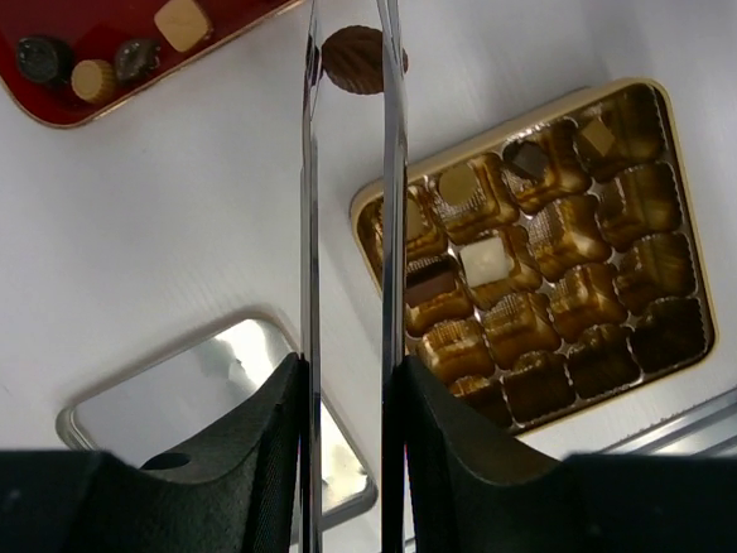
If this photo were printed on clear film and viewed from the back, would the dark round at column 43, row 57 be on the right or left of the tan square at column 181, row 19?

right

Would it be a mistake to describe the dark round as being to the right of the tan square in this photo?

yes

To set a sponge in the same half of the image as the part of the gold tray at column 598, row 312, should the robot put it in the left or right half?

right

